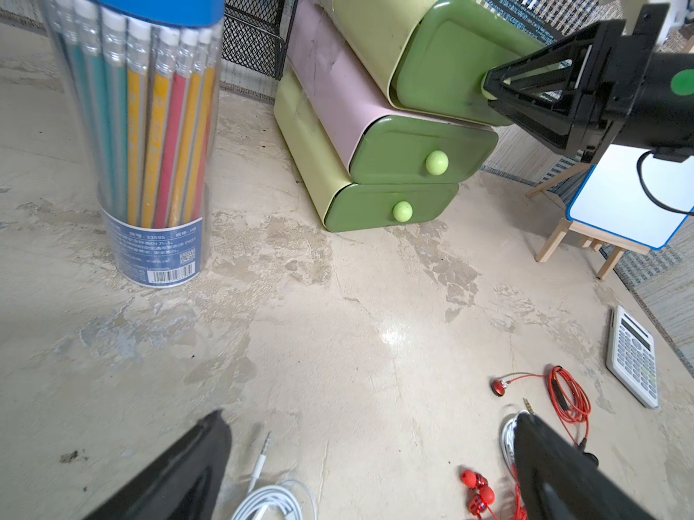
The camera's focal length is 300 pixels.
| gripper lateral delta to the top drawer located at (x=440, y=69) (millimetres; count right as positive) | 53 |
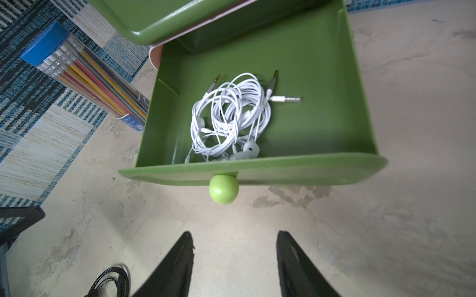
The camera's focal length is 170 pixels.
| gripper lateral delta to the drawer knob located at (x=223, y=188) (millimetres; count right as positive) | -10 |
